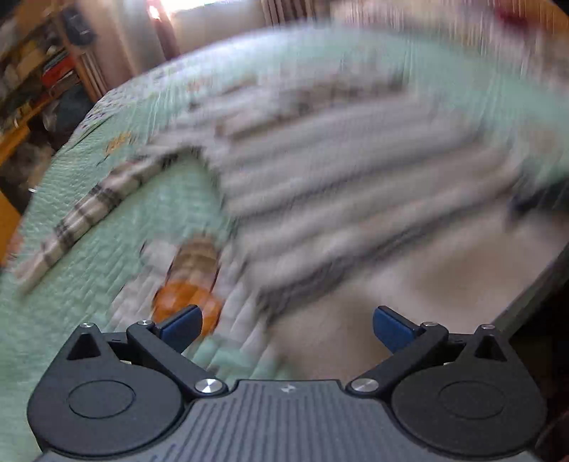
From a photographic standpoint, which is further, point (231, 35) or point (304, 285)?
point (231, 35)

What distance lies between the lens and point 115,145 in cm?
44.6

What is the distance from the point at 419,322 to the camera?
0.15 meters

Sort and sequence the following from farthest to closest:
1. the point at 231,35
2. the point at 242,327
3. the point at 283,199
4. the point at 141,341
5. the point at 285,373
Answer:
the point at 231,35, the point at 283,199, the point at 242,327, the point at 285,373, the point at 141,341

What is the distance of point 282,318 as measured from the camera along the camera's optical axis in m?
0.17

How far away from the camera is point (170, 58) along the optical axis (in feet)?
5.40

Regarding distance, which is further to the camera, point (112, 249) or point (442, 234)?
point (112, 249)

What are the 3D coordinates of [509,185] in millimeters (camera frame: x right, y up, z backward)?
(233, 63, -203)

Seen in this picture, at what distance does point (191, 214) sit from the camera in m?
0.27

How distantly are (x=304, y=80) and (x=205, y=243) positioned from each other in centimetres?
35.2

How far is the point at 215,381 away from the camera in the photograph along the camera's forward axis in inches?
2.50

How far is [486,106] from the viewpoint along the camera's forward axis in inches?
12.54

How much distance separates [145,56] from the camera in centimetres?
151.0

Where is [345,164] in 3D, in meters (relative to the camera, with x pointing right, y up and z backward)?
(0.057, 0.080, -0.251)

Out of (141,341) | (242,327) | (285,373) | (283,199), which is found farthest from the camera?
(283,199)

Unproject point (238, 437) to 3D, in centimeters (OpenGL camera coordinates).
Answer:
(-1.0, -3.9, -4.4)

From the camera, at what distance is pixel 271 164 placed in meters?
0.27

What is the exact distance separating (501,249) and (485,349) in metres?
0.15

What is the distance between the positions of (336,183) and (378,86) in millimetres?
265

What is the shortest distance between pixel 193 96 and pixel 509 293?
0.66 m

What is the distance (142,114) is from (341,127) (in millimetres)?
523

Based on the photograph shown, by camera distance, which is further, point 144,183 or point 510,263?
point 144,183

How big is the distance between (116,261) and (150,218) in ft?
0.21
